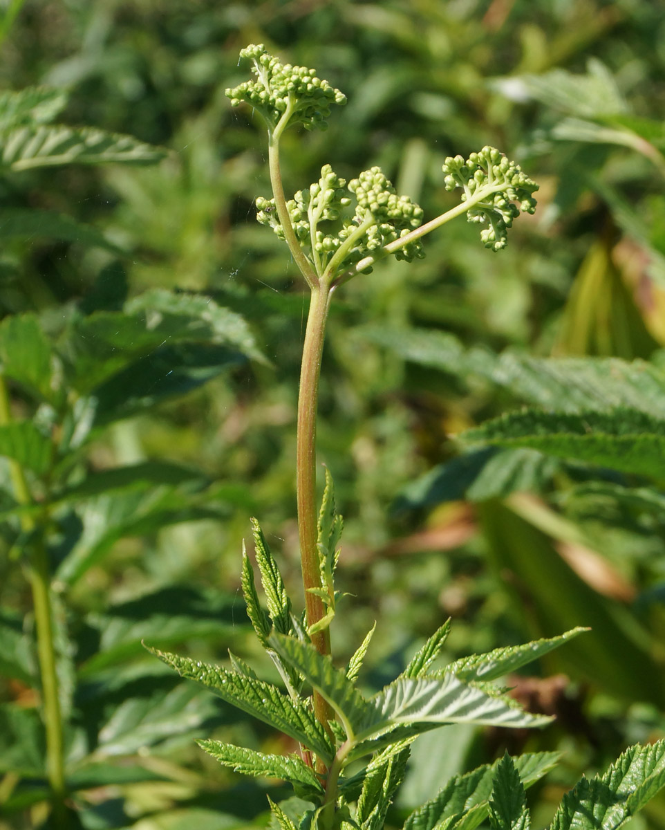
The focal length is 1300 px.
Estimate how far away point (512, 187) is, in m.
0.306
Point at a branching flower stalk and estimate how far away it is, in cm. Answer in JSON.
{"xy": [350, 249], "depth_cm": 30.1}
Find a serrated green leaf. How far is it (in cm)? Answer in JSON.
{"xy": [443, 705], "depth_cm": 27.5}
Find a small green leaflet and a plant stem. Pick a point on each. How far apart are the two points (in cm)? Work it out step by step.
Small green leaflet: pixel (256, 701), depth: about 28.7 cm
Plant stem: pixel (310, 477), depth: about 29.3 cm
Gap across the image: about 5.1 cm
Depth gap = 29.3 - 28.7 = 0.6 cm
Total distance = sqrt(gap across the image^2 + depth gap^2) = sqrt(5.1^2 + 0.6^2) = 5.1 cm
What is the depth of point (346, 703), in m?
0.282
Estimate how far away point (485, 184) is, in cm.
31.1
